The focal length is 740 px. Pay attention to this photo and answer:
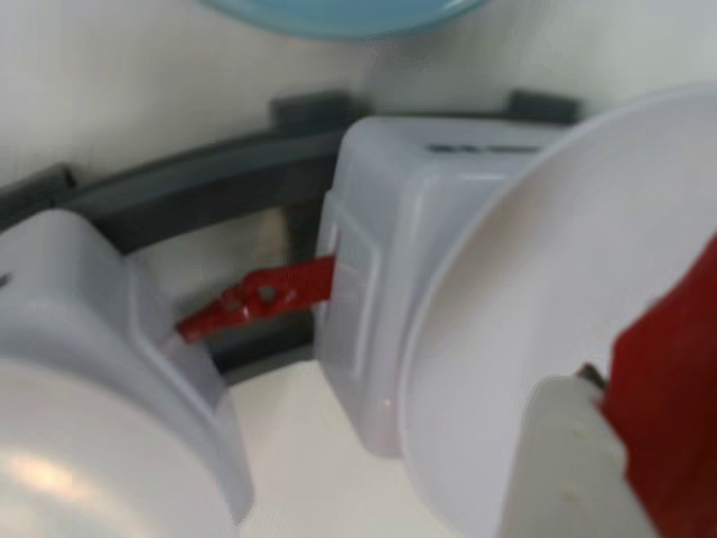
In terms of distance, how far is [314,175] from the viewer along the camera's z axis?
209 mm

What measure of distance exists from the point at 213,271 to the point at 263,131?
0.05 metres

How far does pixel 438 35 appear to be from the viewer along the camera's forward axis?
0.749ft

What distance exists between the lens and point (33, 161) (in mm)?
205

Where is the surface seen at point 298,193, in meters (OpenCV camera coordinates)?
(-0.025, -0.021, 0.211)

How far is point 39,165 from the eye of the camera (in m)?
0.21

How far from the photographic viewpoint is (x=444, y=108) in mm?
241

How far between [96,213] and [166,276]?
0.04 meters

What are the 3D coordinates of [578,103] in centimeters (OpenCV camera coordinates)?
(6.9, -5.7, 25.7)

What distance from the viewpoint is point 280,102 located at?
0.22m

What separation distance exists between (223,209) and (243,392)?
0.10 metres

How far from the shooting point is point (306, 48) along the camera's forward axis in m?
0.22

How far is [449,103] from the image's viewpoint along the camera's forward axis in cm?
24.1

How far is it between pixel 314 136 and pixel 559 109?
9.7cm

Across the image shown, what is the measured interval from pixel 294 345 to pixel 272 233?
1.50 inches

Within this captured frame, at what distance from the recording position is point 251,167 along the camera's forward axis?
201 mm

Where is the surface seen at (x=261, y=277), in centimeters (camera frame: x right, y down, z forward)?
(-3.4, 0.3, 20.3)
